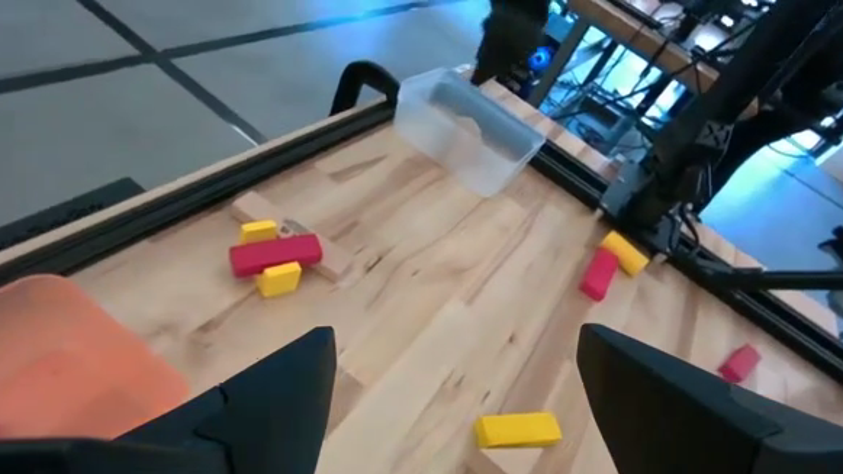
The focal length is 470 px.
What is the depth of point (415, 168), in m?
0.608
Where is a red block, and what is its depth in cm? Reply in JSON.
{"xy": [256, 255], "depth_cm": 39.6}
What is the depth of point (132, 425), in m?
0.304
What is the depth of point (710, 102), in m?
0.568
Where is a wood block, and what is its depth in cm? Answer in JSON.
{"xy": [504, 464], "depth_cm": 35.1}
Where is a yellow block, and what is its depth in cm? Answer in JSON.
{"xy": [523, 429], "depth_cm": 39.3}
